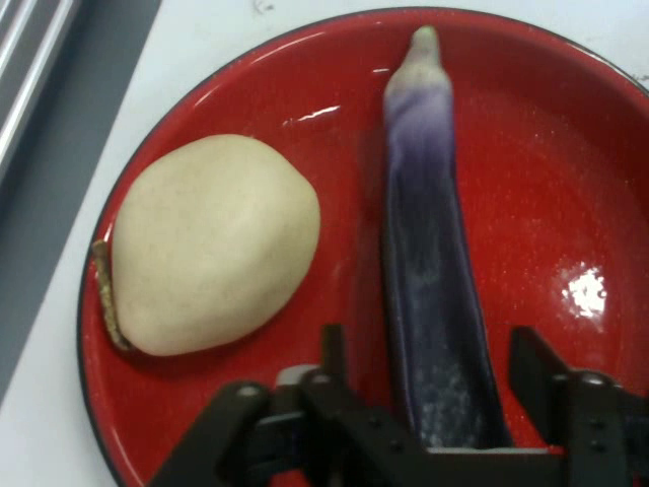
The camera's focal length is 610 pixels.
### the depth at the long purple eggplant at [431, 255]? Give it in inches. Round it. Tell me briefly.
About 9 inches from the camera.

### depth of the red plate at [538, 133]
Give it in inches. Round it. Tell me briefly.
Approximately 10 inches.

### Guess how far the beige potato at [209, 245] is from the lens. Give it in inches. Round it. Answer in a sentence.
It's 8 inches away.

### Can you tell how far the spot at [409, 107] is from the camera? Give it in inches. Round it. Tell me briefly.
Close to 10 inches.

### The spot at [43, 103] or the spot at [111, 303]: which one is nearer the camera? Tell me briefly.
The spot at [111, 303].

